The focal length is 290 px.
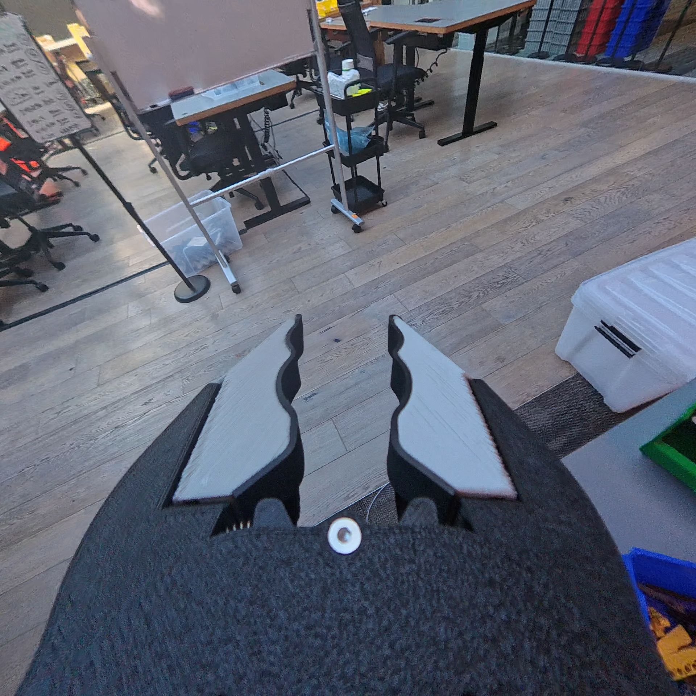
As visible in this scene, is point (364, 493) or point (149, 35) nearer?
point (364, 493)

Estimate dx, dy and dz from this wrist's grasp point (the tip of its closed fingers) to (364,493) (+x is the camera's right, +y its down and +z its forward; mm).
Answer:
(58, 540, 901)

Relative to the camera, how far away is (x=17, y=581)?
107.9 centimetres

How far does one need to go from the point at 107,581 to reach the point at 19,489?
1982 millimetres

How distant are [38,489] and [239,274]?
1462mm

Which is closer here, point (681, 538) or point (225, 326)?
point (681, 538)

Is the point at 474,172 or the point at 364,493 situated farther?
the point at 474,172

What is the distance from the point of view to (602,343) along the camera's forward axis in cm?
97.3

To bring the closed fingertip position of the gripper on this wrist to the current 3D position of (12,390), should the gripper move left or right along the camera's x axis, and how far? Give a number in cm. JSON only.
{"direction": "left", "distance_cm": 194.2}

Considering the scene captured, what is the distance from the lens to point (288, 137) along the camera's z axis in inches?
135.17

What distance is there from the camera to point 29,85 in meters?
1.089

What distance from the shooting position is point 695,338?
2.519ft

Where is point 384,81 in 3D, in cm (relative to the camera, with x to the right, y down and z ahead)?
(29.9, -218.6, 239.4)

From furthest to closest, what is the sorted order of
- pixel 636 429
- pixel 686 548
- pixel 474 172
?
pixel 474 172 > pixel 636 429 > pixel 686 548

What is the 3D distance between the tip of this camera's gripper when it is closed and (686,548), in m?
0.505

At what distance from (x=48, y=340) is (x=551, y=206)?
3355 mm

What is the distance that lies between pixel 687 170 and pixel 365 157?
201.7cm

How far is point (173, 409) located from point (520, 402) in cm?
155.2

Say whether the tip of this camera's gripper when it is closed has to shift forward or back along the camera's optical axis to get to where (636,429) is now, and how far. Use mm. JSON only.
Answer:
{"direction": "forward", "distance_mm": 271}

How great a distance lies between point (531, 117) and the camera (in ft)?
8.701

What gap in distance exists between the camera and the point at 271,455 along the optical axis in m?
0.070

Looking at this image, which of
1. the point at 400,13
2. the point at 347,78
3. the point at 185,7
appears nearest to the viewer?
the point at 185,7

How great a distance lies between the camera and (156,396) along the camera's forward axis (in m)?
1.480

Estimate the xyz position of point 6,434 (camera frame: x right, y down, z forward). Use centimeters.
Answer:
(-175.6, 44.4, 150.1)

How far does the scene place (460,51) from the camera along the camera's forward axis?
4.405 metres

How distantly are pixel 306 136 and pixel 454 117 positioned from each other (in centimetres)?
159.4

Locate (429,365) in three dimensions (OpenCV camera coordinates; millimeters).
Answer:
(28, 6, 100)
